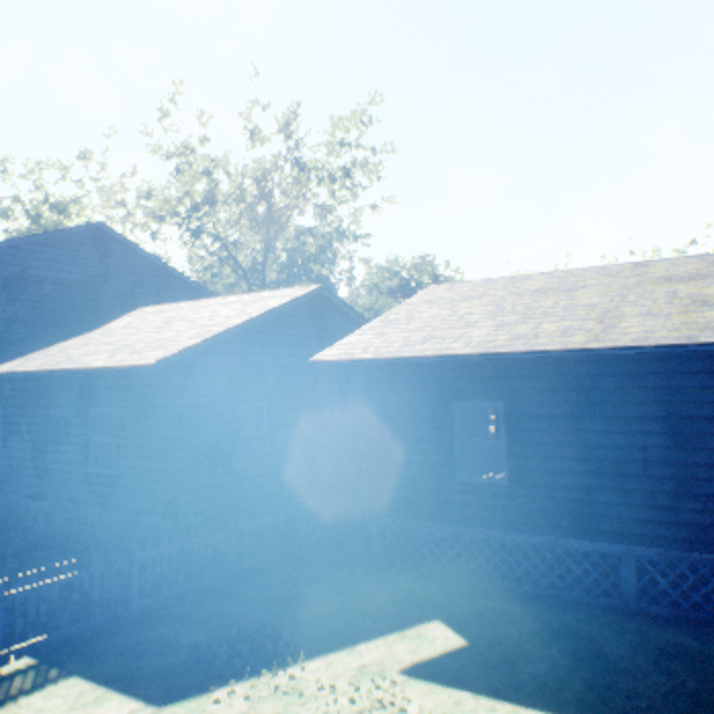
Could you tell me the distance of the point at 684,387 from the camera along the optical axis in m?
11.6

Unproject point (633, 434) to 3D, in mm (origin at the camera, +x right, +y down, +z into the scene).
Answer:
(4746, 1309, 12014)

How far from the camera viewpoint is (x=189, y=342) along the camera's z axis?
14187 millimetres

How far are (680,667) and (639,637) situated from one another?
1.08 m

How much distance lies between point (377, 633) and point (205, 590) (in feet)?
13.0

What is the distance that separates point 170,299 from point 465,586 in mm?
18619

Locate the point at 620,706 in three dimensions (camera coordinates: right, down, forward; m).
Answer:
(3.18, 4.25, 8.67)

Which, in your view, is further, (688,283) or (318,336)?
(318,336)

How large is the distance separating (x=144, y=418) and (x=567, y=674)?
9.83 meters

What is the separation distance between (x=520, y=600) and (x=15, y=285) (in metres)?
18.3

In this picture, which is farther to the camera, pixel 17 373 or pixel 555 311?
pixel 17 373

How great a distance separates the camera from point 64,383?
1644cm

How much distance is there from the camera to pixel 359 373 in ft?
69.2

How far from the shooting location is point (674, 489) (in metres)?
11.7

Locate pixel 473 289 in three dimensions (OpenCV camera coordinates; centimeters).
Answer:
(303, -184, 1766)

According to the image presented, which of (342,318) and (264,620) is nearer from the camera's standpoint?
(264,620)

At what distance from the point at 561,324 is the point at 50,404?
41.8 feet

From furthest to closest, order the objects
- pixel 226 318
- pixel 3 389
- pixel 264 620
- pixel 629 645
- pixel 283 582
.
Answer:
pixel 3 389, pixel 226 318, pixel 283 582, pixel 264 620, pixel 629 645

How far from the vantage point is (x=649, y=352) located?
1188 cm

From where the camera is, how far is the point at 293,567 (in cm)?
1463

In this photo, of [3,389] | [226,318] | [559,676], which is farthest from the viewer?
[3,389]

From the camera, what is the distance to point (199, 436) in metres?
14.9

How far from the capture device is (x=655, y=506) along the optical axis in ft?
38.9
